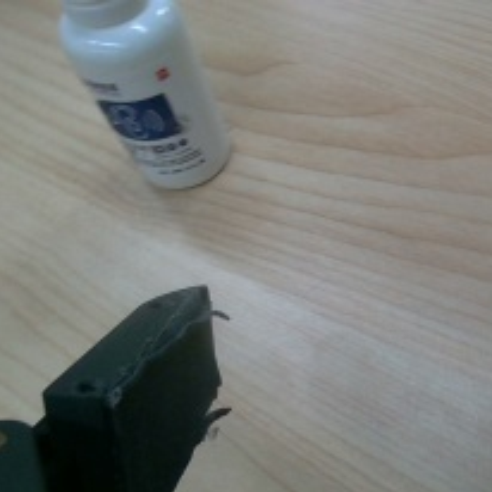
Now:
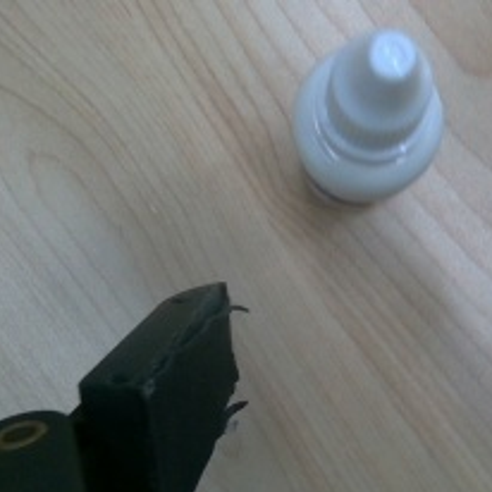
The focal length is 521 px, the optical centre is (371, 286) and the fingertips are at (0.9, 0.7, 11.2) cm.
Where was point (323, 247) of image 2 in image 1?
[187, 222]
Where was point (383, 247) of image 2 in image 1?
[239, 198]
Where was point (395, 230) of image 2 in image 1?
[243, 182]
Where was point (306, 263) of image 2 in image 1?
[179, 241]
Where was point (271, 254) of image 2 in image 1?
[142, 249]
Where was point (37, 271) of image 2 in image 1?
out of view
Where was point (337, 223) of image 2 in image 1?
[191, 200]
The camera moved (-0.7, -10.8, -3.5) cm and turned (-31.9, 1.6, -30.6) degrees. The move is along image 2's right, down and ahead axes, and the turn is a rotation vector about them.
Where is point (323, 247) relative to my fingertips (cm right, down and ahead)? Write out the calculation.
Match in image 1: (187, 222)
Lens distortion: small
Without the rotation = (187, 222) rotated by (31.9, -1.6, 30.6) degrees = (279, -259)
Disparity in y = -259 - 247 = -506 px
Pixels from centre = -259 - 286 = -545 px
Depth = (focal length × move down - pixels from centre × move ahead) / disparity = (521 × (-10.8) - (-545) × (-3.5)) / (-506) = (-5626.8 - 1907.5) / (-506) = -7534.3 / (-506) = 14.9 cm
Right of the camera = (x - centre x) × depth / focal length = (323 - 371) × 14.9 / 521 = -1.4 cm
Down from the camera = (y - centre y) × depth / focal length = (247 - 286) × 14.9 / 521 = -1.1 cm
Offset = (right, down, depth) - fingertips = (-1.4, -1.1, 14.9) - (0.9, 0.7, 11.2) = (-2.3, -1.8, 3.7) cm
Between the fingers? no
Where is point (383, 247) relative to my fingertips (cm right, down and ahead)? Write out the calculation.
Match in image 1: (239, 198)
Lens distortion: small
Without the rotation = (239, 198) rotated by (31.9, -1.6, 30.6) degrees = (357, -253)
Disparity in y = -253 - 247 = -500 px
Pixels from centre = -253 - 286 = -539 px
Depth = (focal length × move down - pixels from centre × move ahead) / disparity = (521 × (-10.8) - (-539) × (-3.5)) / (-500) = (-5626.8 - 1886.5) / (-500) = -7513.3 / (-500) = 15.0 cm
Right of the camera = (x - centre x) × depth / focal length = (383 - 371) × 15.0 / 521 = 0.3 cm
Down from the camera = (y - centre y) × depth / focal length = (247 - 286) × 15.0 / 521 = -1.1 cm
Offset = (right, down, depth) - fingertips = (0.3, -1.1, 15.0) - (0.9, 0.7, 11.2) = (-0.6, -1.8, 3.8) cm
Between the fingers? no
